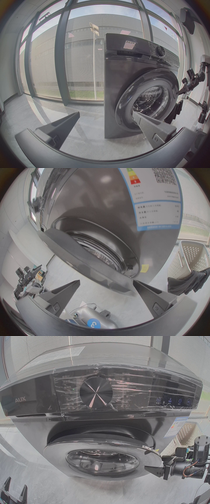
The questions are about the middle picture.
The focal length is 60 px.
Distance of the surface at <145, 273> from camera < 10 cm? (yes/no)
No.
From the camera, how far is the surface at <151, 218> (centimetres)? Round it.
That's 5 cm.
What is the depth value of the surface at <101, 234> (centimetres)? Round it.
Maybe 11 cm.
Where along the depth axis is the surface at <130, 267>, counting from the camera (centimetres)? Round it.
Depth: 17 cm.
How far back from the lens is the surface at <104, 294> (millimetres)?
533 mm, roughly.
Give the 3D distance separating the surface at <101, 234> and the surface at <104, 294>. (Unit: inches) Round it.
Straight line: 26 in.
